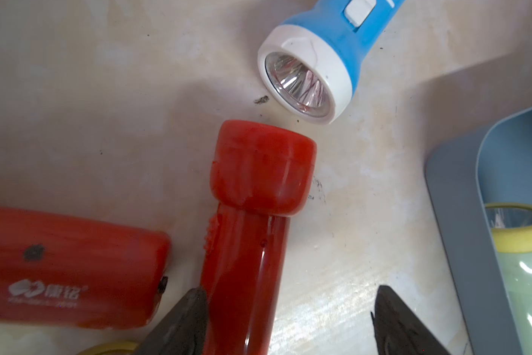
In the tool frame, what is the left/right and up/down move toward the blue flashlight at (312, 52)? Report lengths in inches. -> right 0.4 inches, then up 3.1 inches
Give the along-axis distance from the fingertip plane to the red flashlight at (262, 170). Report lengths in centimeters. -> about 2.1 centimeters
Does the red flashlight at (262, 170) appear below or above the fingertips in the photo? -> above
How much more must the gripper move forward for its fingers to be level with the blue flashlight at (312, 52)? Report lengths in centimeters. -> about 4.3 centimeters
